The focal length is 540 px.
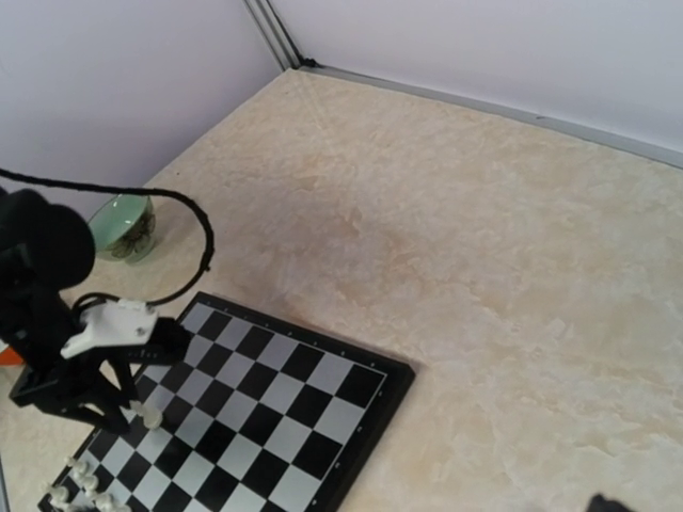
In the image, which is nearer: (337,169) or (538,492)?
(538,492)

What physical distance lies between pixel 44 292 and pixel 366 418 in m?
0.244

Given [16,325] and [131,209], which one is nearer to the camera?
[16,325]

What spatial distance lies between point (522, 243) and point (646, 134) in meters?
0.186

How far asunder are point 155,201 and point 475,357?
597 millimetres

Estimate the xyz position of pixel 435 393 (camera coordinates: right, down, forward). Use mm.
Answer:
(76, 105, 407)

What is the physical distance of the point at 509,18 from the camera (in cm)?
53.1

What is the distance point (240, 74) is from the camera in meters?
0.969

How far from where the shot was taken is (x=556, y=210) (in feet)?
1.560

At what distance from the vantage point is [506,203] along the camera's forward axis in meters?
0.509

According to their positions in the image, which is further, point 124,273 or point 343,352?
point 124,273

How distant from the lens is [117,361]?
0.446 metres

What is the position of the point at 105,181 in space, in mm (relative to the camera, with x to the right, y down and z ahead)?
(-400, -129, 895)

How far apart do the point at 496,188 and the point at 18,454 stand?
2.009ft

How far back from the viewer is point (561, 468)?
0.327m

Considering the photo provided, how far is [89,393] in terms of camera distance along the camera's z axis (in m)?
0.399

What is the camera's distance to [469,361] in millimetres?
413

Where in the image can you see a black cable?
(199,210)
